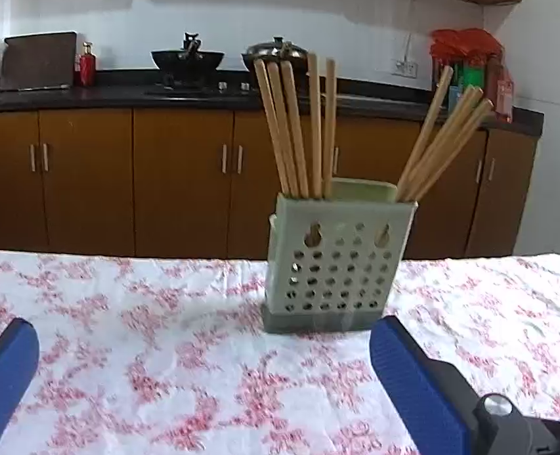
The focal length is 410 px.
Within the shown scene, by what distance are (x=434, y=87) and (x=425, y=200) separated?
745 millimetres

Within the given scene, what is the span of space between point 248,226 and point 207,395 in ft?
4.248

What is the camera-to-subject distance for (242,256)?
1.627 meters

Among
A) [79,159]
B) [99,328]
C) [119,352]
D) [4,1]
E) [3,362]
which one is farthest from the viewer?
[4,1]

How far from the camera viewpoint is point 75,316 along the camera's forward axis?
1.176 ft

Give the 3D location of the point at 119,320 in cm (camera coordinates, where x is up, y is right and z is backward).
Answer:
(-9.3, -15.4, -36.5)

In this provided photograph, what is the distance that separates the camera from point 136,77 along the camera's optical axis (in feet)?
5.796

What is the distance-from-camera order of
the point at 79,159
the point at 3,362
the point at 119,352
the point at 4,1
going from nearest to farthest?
the point at 3,362 → the point at 119,352 → the point at 79,159 → the point at 4,1

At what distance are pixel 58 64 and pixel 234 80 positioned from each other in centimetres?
87.4

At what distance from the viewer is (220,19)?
5.770ft

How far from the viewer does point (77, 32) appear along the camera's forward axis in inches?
64.31

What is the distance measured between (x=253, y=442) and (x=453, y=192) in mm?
1683

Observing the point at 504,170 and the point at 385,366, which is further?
the point at 504,170

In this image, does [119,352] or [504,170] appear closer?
[119,352]

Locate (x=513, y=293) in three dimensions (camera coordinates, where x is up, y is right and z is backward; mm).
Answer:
(-95, 339, -504)

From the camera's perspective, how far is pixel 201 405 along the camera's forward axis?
11.21 inches

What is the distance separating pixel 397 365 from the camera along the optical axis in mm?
103

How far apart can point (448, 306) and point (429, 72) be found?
1.959 m

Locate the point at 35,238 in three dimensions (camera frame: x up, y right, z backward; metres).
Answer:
(-0.051, -0.985, -1.426)

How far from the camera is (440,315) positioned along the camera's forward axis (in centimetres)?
44.3

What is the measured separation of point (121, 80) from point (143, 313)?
5.597 ft

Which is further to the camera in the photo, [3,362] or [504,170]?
[504,170]

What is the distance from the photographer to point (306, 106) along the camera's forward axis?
1467mm
